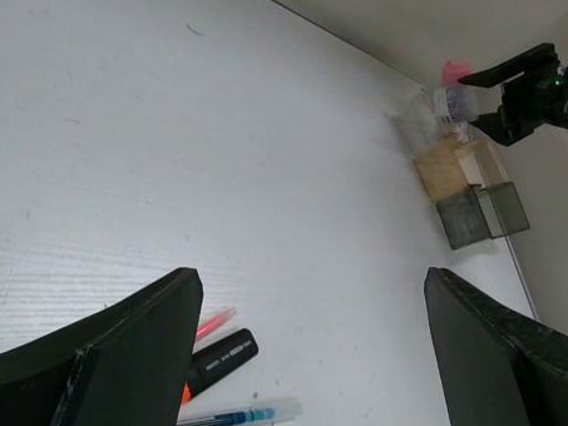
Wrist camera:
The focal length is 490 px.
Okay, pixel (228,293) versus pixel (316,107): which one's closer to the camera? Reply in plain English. The nearer one is pixel (228,293).
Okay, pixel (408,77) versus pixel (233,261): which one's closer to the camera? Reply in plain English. The nearer one is pixel (233,261).
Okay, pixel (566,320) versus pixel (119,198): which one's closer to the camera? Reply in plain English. The nearer one is pixel (119,198).
